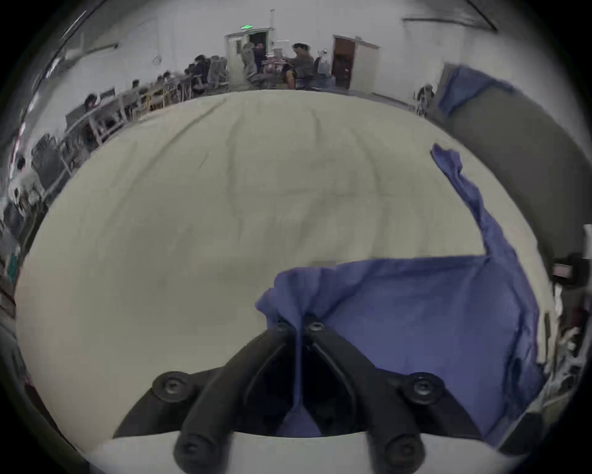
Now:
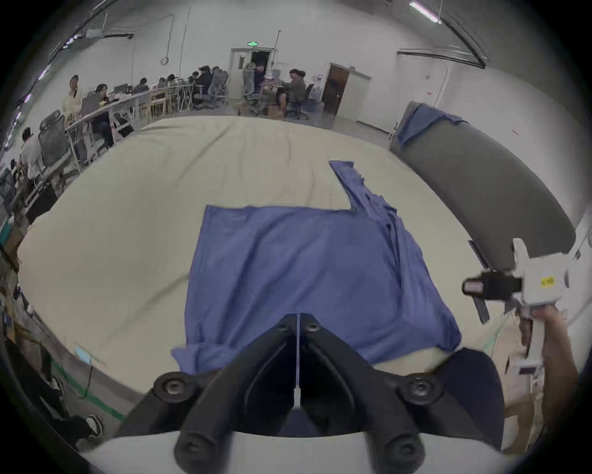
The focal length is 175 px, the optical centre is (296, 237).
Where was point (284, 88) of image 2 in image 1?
[289, 64]
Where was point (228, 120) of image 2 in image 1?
[223, 96]
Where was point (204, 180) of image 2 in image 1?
[161, 192]
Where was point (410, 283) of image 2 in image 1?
out of view
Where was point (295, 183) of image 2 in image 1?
[345, 174]
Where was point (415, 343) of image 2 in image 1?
out of view
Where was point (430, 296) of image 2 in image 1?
out of view
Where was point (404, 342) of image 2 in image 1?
out of view
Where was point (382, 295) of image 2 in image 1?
out of view
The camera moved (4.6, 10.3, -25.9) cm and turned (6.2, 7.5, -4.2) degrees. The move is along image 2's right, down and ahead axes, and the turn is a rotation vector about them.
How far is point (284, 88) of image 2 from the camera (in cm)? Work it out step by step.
In image 1: (289, 64)
Lens distortion: too large to triangulate
Depth by eye ≈ 302.5 cm
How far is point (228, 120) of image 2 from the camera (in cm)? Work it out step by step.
In image 1: (223, 96)
Lens distortion: too large to triangulate
Depth by eye ≈ 91.5 cm
